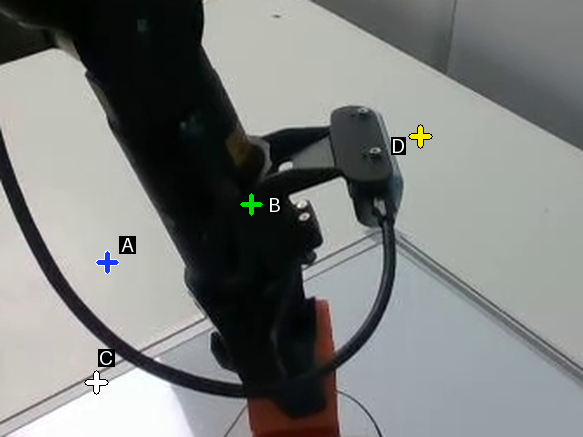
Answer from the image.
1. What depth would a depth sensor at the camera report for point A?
31.2 inches
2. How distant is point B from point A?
13.0 inches
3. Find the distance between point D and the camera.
37.4 inches
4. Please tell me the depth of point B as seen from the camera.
19.2 inches
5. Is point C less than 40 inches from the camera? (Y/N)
Y
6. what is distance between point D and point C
15.7 inches
